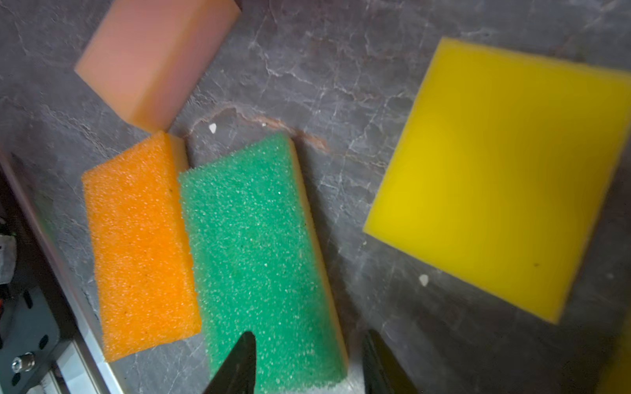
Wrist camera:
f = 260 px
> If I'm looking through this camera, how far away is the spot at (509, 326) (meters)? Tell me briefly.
Roughly 0.120 m.
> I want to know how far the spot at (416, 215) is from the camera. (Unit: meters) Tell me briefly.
About 0.110 m from the camera.
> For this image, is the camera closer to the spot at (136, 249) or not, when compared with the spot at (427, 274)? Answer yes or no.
No.
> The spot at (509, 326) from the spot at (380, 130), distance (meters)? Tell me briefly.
I get 0.104 m.
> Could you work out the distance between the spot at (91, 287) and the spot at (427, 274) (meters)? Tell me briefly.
Approximately 0.227 m.
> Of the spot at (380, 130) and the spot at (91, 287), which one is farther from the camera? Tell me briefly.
The spot at (91, 287) sits farther back.
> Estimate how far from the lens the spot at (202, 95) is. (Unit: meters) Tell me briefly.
Roughly 0.183 m.
